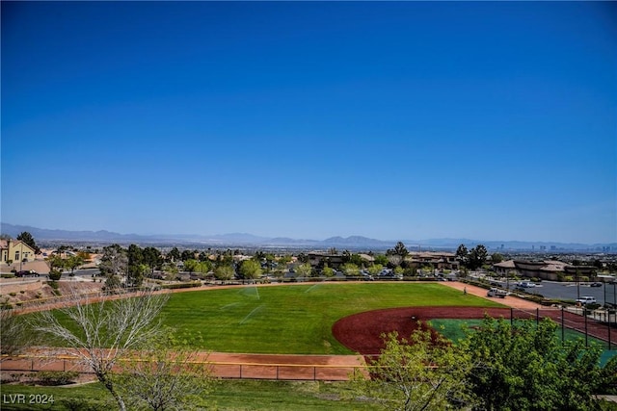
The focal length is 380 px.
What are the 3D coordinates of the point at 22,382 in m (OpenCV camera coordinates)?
(-17.18, 10.66, 22.83)

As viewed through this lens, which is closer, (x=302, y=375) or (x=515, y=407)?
(x=515, y=407)

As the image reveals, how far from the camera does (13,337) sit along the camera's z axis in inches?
751

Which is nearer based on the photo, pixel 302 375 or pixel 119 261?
pixel 302 375

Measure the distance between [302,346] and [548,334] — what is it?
21.2 metres

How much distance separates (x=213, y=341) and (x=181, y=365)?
2020 cm

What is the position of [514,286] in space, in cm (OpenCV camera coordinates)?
(4210, 1656, 7769)

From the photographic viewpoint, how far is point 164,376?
45.5 ft

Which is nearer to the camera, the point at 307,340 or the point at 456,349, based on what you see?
the point at 456,349

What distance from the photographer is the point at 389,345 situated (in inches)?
529

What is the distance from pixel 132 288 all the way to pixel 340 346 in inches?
1563

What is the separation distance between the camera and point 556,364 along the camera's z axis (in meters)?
13.8

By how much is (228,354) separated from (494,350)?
838 inches

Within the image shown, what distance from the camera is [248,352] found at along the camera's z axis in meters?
30.5

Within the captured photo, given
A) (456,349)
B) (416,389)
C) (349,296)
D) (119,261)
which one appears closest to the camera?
(416,389)

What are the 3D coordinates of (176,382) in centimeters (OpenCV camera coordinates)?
(-475, 640, 1370)

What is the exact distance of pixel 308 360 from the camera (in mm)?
28906

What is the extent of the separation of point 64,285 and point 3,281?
36.4 feet

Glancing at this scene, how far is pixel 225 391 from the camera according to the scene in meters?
22.3

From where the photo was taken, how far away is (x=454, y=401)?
47.7ft

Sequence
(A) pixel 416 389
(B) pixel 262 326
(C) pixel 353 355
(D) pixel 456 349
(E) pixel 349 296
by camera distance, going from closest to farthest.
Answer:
(A) pixel 416 389 → (D) pixel 456 349 → (C) pixel 353 355 → (B) pixel 262 326 → (E) pixel 349 296

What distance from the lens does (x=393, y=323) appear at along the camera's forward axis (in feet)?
136

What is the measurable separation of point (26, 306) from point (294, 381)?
37.5m
